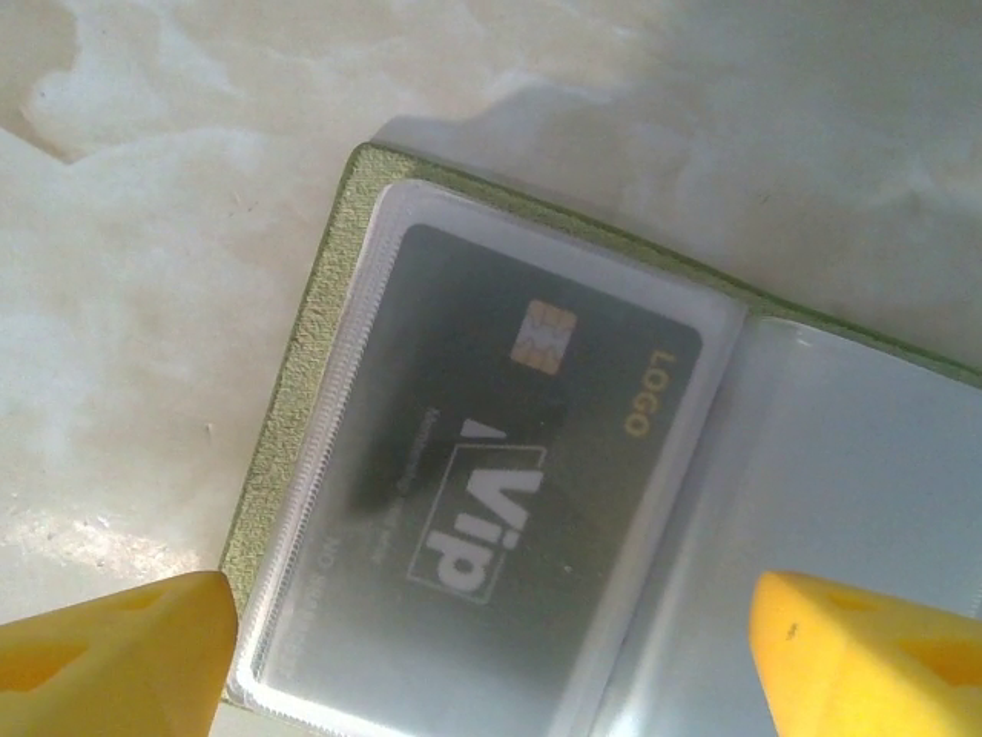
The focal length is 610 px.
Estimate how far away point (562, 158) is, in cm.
11.0
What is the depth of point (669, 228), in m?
0.113
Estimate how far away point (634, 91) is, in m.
0.110
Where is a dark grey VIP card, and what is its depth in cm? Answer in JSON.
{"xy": [516, 395], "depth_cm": 10.2}
